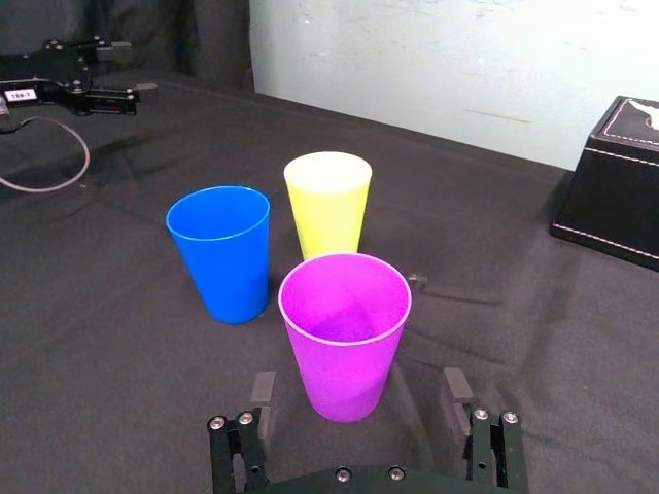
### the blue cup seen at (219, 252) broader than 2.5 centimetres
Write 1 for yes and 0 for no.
1

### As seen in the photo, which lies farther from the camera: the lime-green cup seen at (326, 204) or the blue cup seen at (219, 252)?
the lime-green cup

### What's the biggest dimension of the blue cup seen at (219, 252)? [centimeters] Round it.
9 centimetres

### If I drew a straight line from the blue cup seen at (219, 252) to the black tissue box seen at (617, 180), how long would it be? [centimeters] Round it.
30 centimetres

